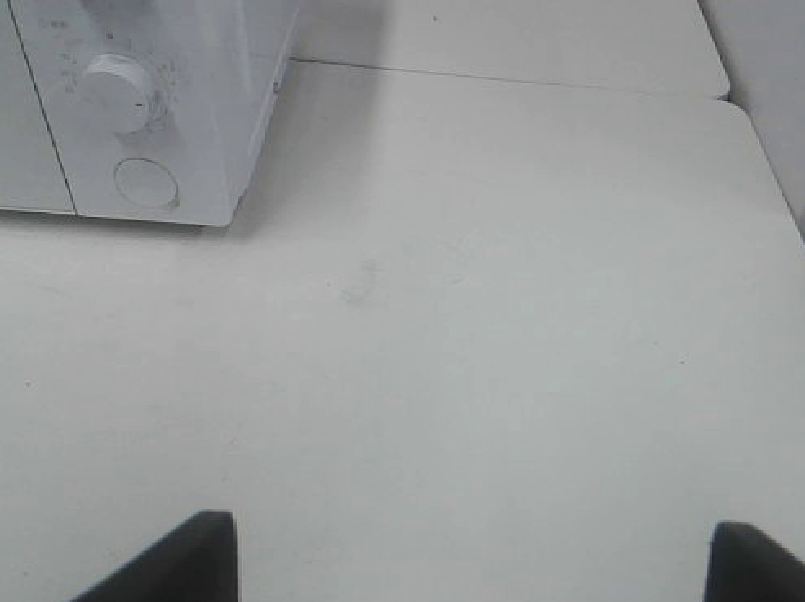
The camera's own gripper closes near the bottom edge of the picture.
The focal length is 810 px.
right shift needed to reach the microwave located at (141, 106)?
No
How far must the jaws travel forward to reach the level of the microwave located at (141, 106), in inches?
About 14.0 in
